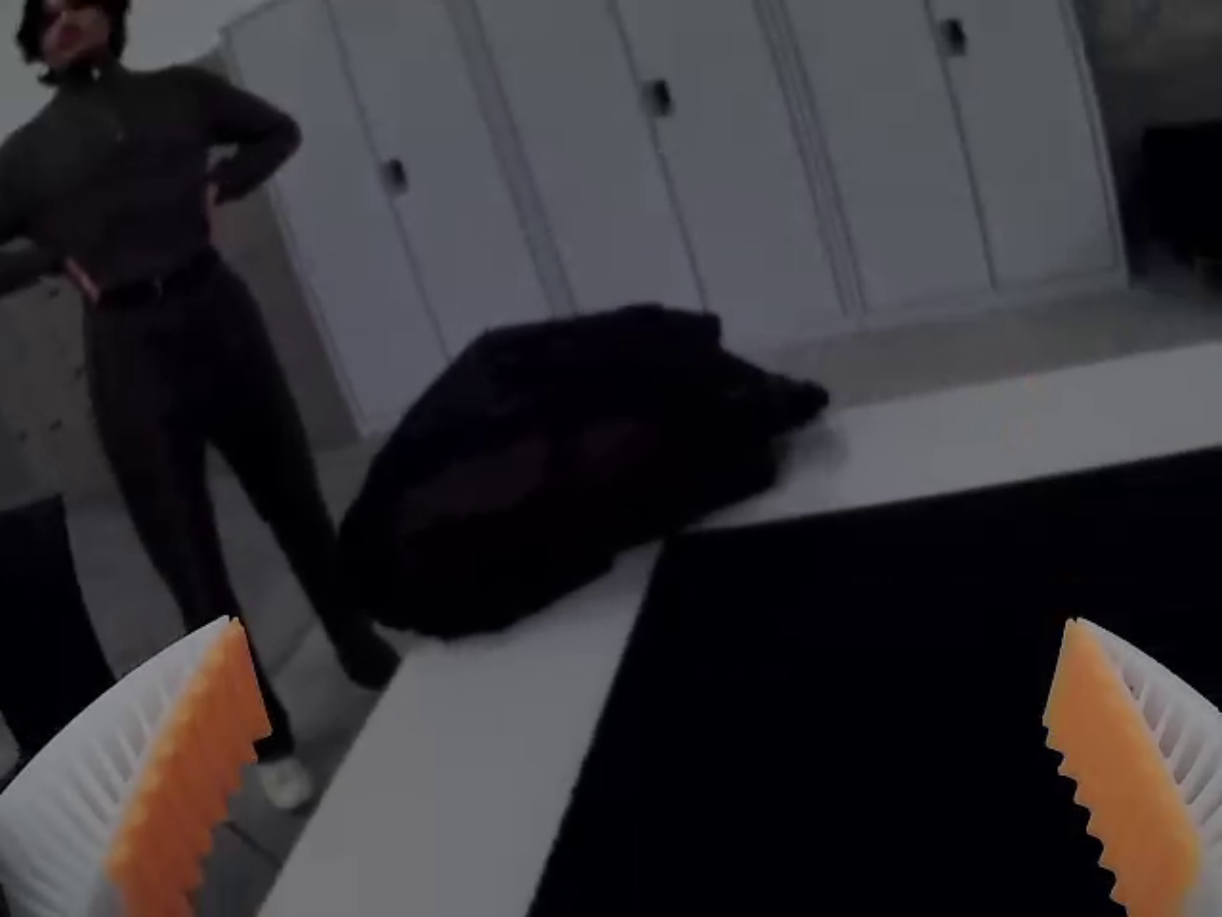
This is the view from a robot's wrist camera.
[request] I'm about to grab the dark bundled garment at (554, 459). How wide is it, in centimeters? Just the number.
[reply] 40.4
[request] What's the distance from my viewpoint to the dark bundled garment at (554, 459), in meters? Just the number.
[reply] 0.819
